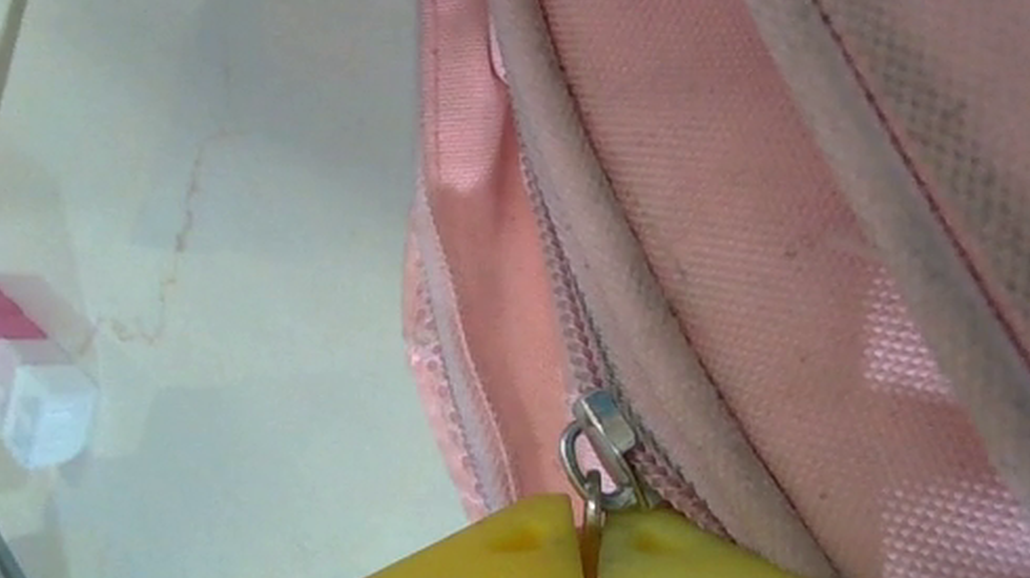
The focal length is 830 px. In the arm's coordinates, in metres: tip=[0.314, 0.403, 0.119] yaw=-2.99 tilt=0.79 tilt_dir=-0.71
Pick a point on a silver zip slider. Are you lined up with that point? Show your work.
Silver zip slider: at (629, 488)
Going straight down, the gripper lands at: (849, 446)
Offset right in the picture: about 0.005 m (measured in the arm's xy plane; from this camera angle, the point appears left of the landing spot)
Offset up in the picture: about 0.007 m (measured in the arm's xy plane; from this camera angle, the point appears below the landing spot)
Picture right, in the arm's axes = (cos(yaw), sin(yaw)) = (cos(-2.99), sin(-2.99)) = (-0.989, -0.151)
Picture up, in the arm's axes = (-sin(yaw), cos(yaw)) = (0.151, -0.989)
Move = offset right * picture right + offset up * picture up = 0.005 * (-0.989, -0.151) + 0.007 * (0.151, -0.989) = (-0.004, -0.008) m
Goal = tip + move = (0.314, 0.403) + (-0.004, -0.008) = (0.310, 0.395) m
Distance to move = sqrt((-0.004)^2 + (-0.008)^2) = 0.009 m
Lined up (within 0.02 m)? 0.009 < 0.02, so yes
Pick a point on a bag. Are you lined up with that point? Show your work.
Bag: at (989, 394)
Going straight down, the gripper lands at: (849, 446)
Offset right in the picture: about 0.041 m
Offset up in the picture: about 0.019 m
Picture right, in the arm's axes = (cos(yaw), sin(yaw)) = (cos(-2.99), sin(-2.99)) = (-0.989, -0.151)
Picture up, in the arm's axes = (-sin(yaw), cos(yaw)) = (0.151, -0.989)
Move = offset right * picture right + offset up * picture up = 0.041 * (-0.989, -0.151) + 0.019 * (0.151, -0.989) = (-0.038, -0.025) m
Goal = tip + move = (0.314, 0.403) + (-0.038, -0.025) = (0.276, 0.378) m
Distance to move = sqrt((-0.038)^2 + (-0.025)^2) = 0.045 m
Lined up (within 0.02 m)? 0.045 >= 0.02, so no
